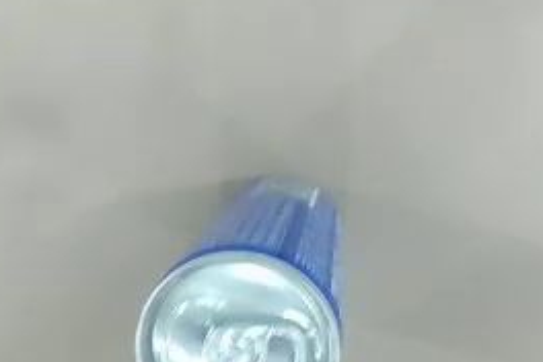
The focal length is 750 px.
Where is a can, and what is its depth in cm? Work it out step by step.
Location: (239, 330)
Opposite edges: (142, 312), (340, 312)
Span in pixels = 340 - 142 = 198 px
Real span: about 5.0 cm
Distance from the camera = focal length * real span / span in pixels = 750 * 5.0 / 198 = 18.9 cm
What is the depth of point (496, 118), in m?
0.274
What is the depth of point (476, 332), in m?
0.299
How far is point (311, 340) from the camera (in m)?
0.183
